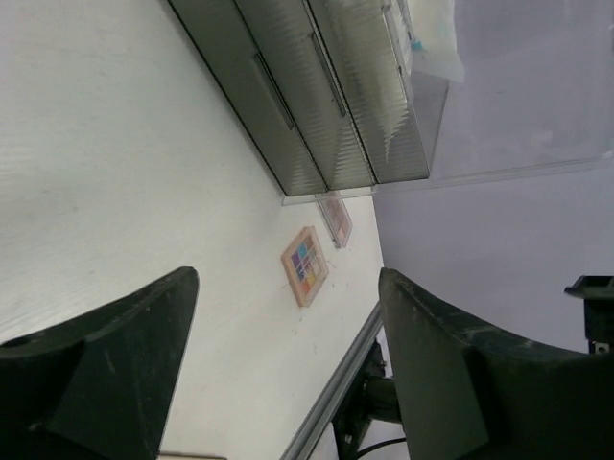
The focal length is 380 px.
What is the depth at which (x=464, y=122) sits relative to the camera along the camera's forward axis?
357 mm

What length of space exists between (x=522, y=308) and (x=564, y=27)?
1.709 feet

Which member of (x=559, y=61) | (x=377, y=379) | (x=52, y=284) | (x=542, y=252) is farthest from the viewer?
(x=542, y=252)

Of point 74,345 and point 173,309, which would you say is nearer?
point 74,345

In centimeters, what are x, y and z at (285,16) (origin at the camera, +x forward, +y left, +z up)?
(27.7, 1.1, 16.1)

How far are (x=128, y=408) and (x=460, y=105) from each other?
37.4 centimetres

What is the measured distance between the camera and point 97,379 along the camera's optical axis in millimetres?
78

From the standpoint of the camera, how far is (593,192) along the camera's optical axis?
60.5cm

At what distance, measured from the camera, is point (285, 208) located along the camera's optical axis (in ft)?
1.404

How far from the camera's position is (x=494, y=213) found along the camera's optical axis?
0.682m

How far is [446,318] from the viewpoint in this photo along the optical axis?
0.091 meters

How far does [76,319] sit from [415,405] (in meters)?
0.090

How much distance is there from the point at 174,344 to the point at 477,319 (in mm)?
92

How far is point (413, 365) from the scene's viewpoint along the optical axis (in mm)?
102

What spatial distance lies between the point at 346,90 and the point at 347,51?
0.030 metres

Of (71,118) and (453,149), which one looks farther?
(453,149)

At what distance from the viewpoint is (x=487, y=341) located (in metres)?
0.075

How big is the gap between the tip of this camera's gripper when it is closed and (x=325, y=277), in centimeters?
34.4

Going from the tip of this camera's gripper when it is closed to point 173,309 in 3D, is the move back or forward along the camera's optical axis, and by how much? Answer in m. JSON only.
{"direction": "back", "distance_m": 0.026}

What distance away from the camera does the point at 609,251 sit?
2.028 ft

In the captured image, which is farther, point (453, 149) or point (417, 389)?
point (453, 149)

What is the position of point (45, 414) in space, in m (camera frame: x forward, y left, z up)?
(0.064, 0.043, -0.031)

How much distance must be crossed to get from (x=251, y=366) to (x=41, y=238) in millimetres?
216

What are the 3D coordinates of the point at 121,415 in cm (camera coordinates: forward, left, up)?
(8.9, 4.3, -4.3)

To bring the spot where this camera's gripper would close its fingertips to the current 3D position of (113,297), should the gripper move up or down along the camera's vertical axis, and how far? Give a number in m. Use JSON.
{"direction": "down", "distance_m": 0.024}

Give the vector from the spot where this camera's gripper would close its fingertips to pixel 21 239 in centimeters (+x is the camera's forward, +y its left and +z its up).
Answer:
(4.4, 13.9, 1.4)

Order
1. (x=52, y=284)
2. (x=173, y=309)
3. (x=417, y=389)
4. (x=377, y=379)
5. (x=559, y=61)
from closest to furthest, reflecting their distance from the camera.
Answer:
1. (x=417, y=389)
2. (x=173, y=309)
3. (x=52, y=284)
4. (x=559, y=61)
5. (x=377, y=379)
